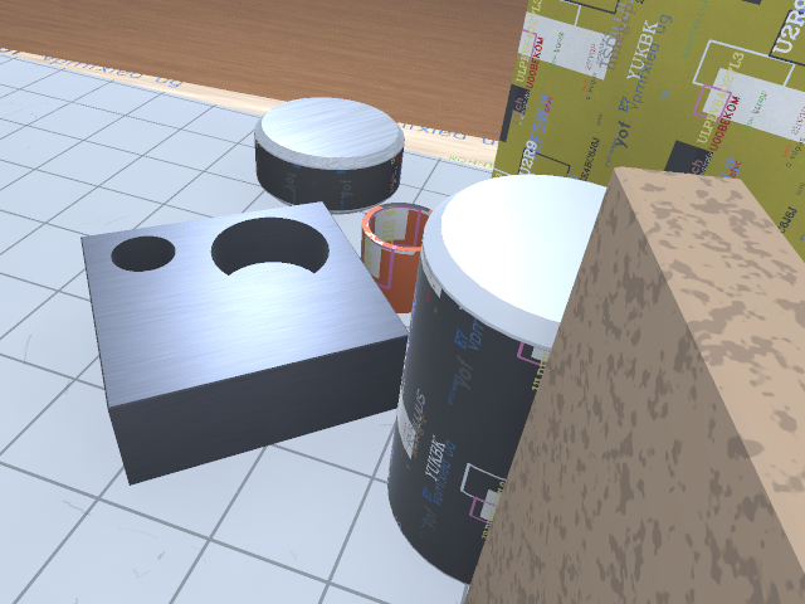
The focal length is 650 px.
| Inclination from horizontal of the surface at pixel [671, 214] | 0° |
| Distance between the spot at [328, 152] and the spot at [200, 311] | 14.2 centimetres |
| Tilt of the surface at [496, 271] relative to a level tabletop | 0° |
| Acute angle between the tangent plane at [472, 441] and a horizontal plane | 90° |
